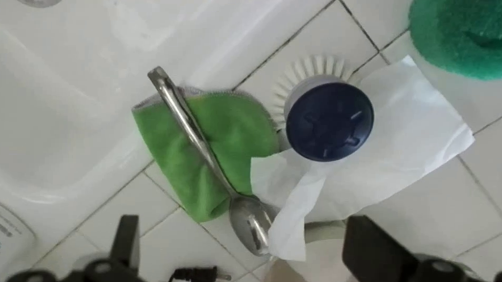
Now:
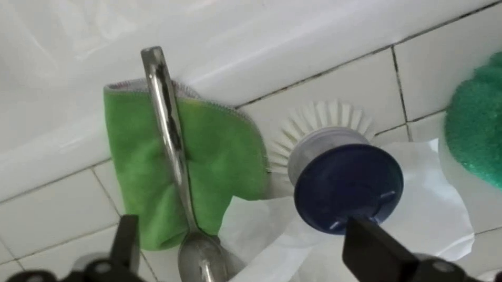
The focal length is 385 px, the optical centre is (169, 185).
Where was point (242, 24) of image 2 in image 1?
[216, 26]
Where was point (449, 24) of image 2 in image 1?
out of view
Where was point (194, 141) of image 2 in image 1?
[209, 125]
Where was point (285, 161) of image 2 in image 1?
[283, 117]
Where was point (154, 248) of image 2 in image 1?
[207, 218]
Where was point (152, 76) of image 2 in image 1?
[162, 88]
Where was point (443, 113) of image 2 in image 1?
[407, 32]
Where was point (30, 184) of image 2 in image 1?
[103, 197]
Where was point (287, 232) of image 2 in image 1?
[308, 172]
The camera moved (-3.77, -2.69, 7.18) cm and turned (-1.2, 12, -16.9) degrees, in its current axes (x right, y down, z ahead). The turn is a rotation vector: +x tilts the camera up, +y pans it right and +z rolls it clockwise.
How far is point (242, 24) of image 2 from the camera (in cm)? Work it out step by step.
In image 1: (216, 26)
Lens distortion: small
Without the rotation = (216, 26) rotated by (1.2, -12, 16.9) degrees = (181, 28)
Parallax in x = 181 - 242 = -61 px
Pixels from centre = 181 - 169 = 12 px
Depth = (focal length * move right - pixels from centre * move ahead) / parallax = (385 * (-3.77) - 12 * 7.18) / (-61) = (-1451.45 - 86.16) / (-61) = -1537.61 / (-61) = 25.2 cm
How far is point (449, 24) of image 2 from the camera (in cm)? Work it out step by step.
In image 1: out of view, so can't triangulate
Depth ~ 23.5 cm
